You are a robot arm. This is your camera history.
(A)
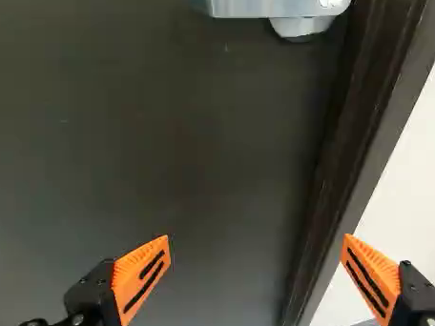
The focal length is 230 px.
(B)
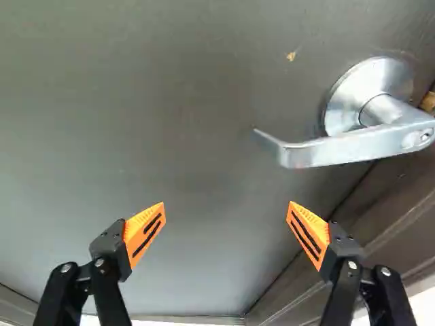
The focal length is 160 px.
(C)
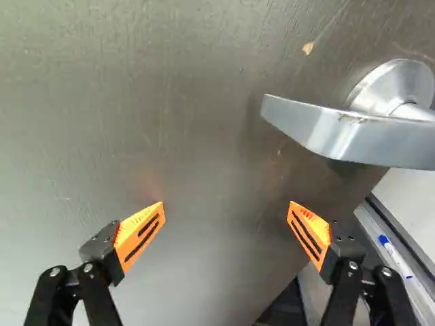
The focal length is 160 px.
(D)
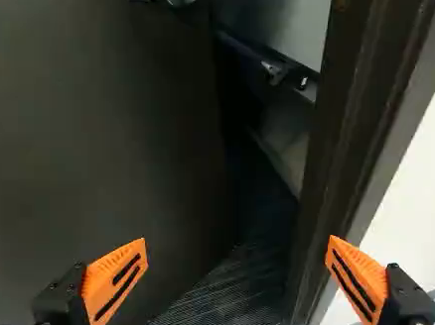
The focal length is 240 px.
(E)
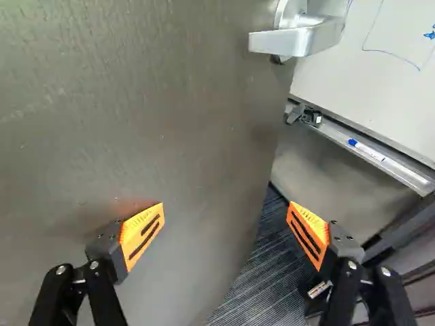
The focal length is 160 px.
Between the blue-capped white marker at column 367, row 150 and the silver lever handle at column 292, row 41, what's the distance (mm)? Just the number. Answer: 576
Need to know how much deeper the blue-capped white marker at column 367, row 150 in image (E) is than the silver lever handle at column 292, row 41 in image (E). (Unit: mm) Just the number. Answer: 392
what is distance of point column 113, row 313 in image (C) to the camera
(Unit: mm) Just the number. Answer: 77
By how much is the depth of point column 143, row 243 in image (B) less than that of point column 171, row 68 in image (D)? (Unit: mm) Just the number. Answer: 413
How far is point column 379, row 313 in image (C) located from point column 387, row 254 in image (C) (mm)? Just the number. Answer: 511
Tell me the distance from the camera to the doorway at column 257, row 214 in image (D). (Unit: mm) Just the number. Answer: 1293
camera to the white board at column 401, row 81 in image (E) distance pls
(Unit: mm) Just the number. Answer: 428
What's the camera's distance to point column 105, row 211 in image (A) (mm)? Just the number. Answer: 382
